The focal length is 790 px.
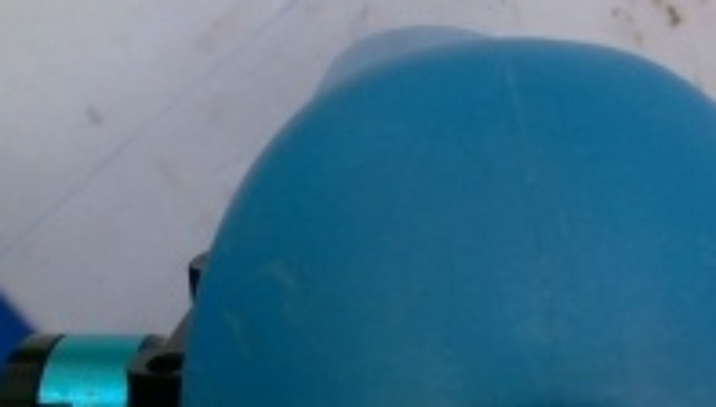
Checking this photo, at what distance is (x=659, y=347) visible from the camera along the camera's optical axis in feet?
0.251

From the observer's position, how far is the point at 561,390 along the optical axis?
7.4cm

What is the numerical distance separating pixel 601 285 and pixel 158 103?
187mm

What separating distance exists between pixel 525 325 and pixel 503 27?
6.81 inches

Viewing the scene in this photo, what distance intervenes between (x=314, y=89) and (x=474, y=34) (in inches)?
1.95

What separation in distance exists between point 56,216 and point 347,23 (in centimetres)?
10.5

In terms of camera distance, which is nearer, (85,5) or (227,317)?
(227,317)

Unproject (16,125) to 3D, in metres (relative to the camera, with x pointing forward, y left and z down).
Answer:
(0.243, 0.100, -0.022)

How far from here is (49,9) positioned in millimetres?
238

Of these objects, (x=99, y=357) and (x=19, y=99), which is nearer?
(x=99, y=357)

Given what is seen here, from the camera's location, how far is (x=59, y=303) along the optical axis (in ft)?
0.825

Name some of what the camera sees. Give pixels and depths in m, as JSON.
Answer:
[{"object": "blue bottle", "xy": [517, 372], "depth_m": 0.075}]

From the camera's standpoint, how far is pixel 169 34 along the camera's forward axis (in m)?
0.238

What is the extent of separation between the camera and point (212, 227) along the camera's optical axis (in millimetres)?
247

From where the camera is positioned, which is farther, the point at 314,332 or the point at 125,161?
the point at 125,161

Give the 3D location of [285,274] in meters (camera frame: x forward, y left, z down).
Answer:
(0.085, 0.008, 0.008)

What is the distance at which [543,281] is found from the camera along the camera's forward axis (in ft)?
0.257

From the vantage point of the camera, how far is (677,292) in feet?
0.261
